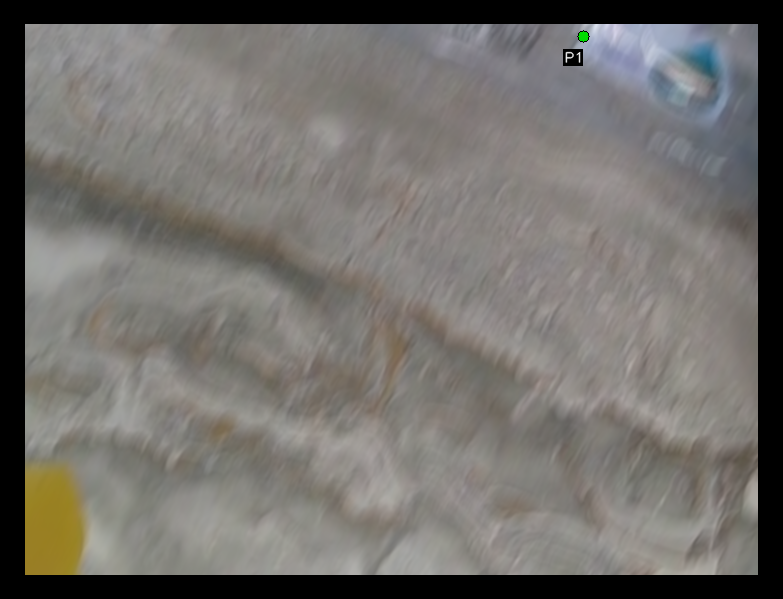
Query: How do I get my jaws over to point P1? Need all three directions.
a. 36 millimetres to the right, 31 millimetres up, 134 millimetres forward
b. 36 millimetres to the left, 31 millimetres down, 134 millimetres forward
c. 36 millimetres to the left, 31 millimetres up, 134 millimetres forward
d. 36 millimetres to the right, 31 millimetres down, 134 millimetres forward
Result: a.
